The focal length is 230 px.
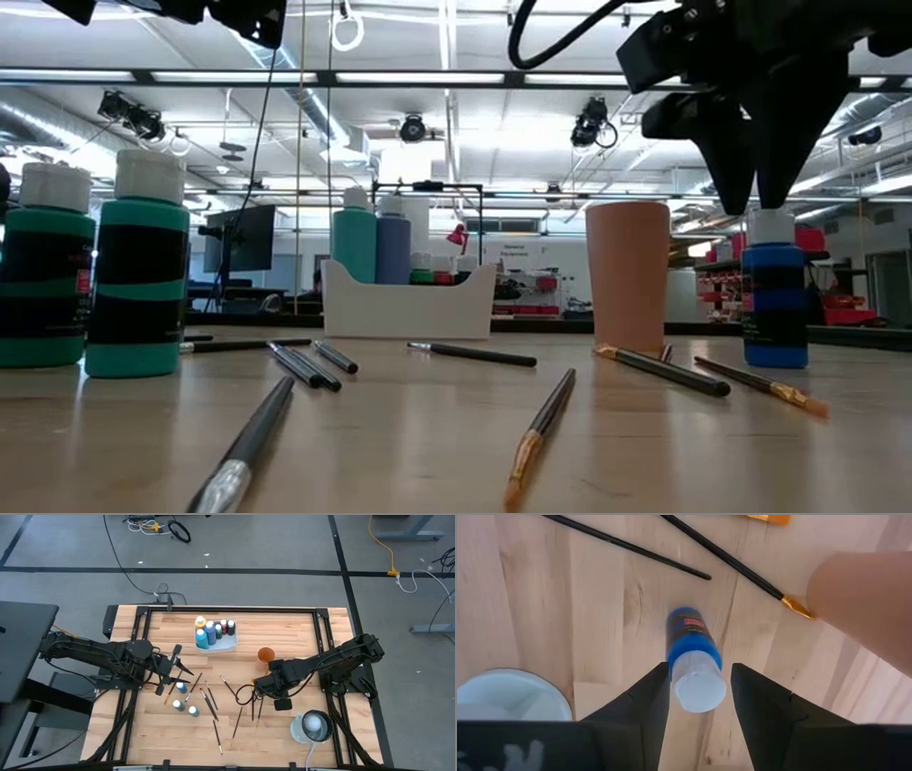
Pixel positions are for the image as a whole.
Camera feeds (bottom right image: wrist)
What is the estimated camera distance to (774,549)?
18.4 cm

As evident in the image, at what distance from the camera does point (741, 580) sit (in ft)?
0.63

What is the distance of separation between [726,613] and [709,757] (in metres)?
0.18

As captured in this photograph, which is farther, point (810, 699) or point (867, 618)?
point (810, 699)

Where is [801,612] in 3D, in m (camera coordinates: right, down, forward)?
(0.106, -0.028, 0.204)

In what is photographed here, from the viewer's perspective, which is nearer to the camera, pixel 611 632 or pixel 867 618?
pixel 867 618

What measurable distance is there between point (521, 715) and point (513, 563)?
119mm

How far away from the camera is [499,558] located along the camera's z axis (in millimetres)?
173

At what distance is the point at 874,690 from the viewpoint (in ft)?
0.83

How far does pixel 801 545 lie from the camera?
0.603ft

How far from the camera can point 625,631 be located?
0.20m

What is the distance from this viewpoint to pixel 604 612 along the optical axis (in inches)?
7.69

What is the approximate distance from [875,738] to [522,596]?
226 mm

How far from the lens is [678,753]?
0.27m

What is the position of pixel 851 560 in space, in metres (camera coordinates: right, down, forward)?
(0.126, -0.062, 0.170)

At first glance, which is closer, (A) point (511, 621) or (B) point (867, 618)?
(B) point (867, 618)

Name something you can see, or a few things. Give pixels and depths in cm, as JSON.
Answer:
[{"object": "blue paint bottle", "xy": [695, 653], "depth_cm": 11.4}]

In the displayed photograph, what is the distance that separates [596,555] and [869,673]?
11.41 inches
